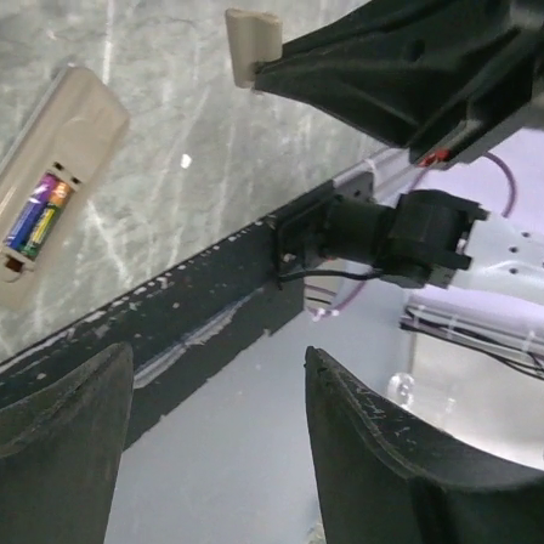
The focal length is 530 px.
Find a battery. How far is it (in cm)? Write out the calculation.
Position in the image: (60, 194)
Edges: (27, 256), (66, 183)
Apparent span = √((66 - 27)² + (256 - 183)²) = 83 px
True span ≈ 4.4 cm
Distance = focal length · true span / apparent span = 530 · 4.4 / 83 = 28.1 cm
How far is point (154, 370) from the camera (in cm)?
39.7
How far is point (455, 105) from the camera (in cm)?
21.1
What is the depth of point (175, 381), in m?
0.42
